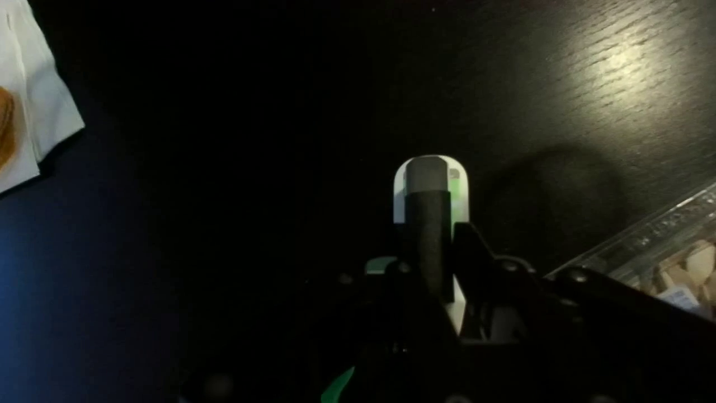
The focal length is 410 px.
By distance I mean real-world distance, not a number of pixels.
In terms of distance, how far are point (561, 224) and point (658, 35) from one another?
12.3 cm

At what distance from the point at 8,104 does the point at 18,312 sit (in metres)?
0.185

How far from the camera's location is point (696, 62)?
23.2cm

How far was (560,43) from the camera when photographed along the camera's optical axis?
0.833 feet

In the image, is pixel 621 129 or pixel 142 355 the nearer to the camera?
pixel 621 129

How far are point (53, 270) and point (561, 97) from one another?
1.379 feet

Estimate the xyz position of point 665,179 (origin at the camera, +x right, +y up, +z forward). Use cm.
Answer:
(17.2, 1.4, 23.2)

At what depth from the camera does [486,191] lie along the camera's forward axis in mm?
259

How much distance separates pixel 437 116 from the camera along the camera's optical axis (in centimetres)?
27.2

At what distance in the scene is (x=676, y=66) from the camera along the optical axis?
0.235 metres

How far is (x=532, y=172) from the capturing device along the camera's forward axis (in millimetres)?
252

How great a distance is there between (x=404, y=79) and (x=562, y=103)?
0.100m

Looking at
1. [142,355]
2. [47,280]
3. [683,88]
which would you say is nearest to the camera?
[683,88]

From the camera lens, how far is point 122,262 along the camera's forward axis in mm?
336

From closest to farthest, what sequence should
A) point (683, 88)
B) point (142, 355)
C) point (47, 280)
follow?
1. point (683, 88)
2. point (142, 355)
3. point (47, 280)

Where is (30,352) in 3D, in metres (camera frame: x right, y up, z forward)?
(-0.286, -0.130, 0.356)

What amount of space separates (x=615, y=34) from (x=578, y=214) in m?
0.110

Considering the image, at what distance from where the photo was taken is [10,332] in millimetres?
364

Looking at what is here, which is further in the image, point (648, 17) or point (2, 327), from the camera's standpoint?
point (2, 327)

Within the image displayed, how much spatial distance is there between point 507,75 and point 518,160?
0.055 metres

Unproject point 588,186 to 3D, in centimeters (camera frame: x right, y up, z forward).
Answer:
(13.5, 1.0, 24.3)

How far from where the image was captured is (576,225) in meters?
0.243

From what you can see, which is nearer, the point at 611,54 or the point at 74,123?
the point at 611,54
